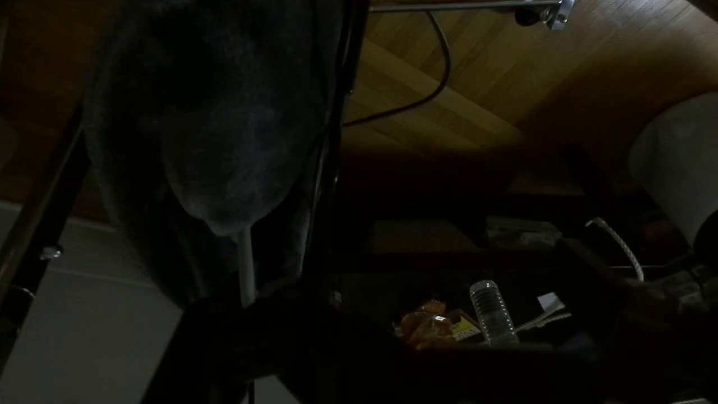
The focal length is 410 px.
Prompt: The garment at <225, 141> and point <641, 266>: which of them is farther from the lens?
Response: Point <641, 266>.

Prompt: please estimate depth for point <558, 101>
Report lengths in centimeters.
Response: Approximately 112.2 cm.

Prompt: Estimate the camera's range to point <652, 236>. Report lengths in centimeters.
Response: Approximately 148.8 cm.

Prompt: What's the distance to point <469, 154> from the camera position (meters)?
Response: Approximately 1.223 m.

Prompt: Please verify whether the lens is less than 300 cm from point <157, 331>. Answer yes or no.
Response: Yes.

